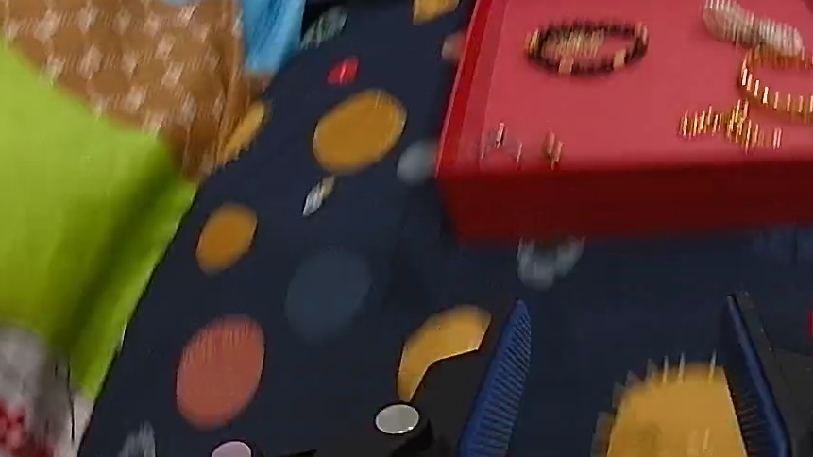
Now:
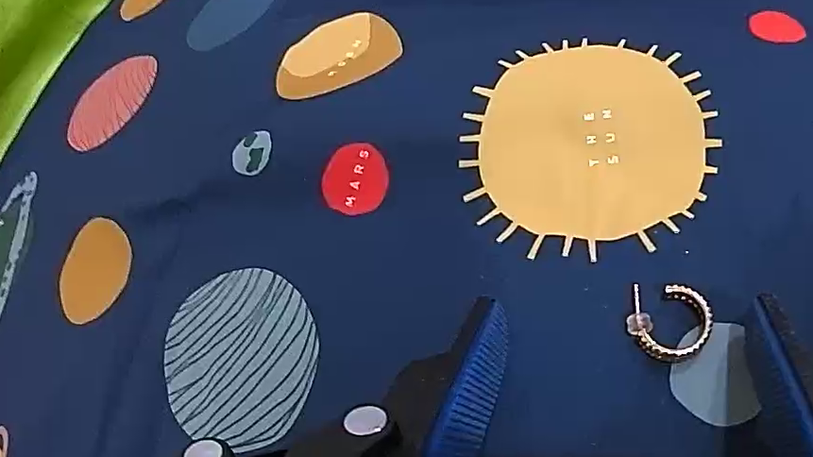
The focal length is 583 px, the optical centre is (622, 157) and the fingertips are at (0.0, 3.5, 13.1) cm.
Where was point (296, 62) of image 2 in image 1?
[412, 360]
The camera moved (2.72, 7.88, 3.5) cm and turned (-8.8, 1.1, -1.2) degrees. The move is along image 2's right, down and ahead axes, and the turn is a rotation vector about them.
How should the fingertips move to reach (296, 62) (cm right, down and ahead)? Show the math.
Match in image 1: (412, 360)
Lens distortion: too large to triangulate
Depth ≈ 17.4 cm
Right of the camera ≈ -11.1 cm
Down from the camera ≈ -3.2 cm
Offset = (right, down, depth) - fingertips = (-11.1, -3.2, 17.4) - (0.0, 3.5, 13.1) = (-11.1, -6.7, 4.3) cm
Between the fingers? no
